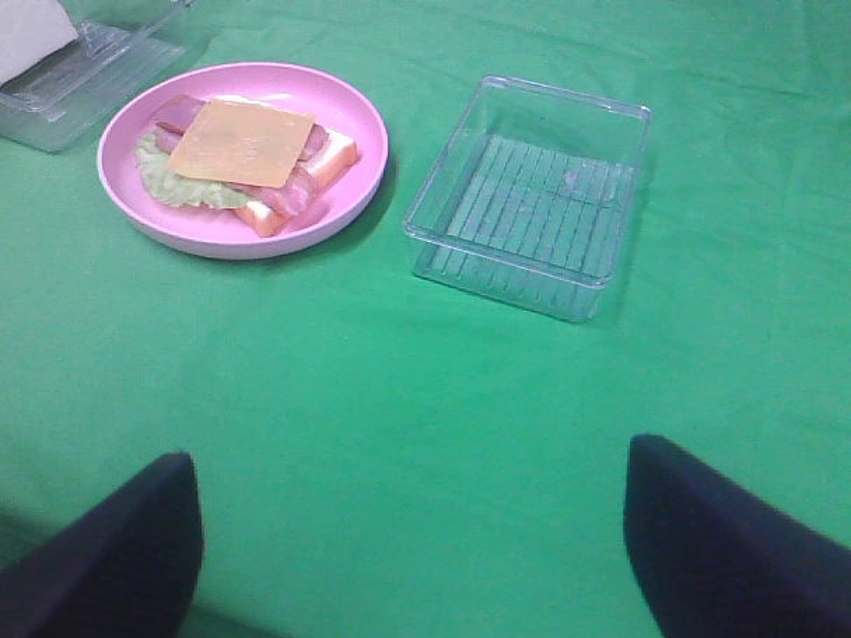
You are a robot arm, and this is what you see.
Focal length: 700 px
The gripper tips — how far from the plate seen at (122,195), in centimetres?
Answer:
42
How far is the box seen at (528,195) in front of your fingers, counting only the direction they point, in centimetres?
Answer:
42
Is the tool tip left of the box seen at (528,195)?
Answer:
Yes
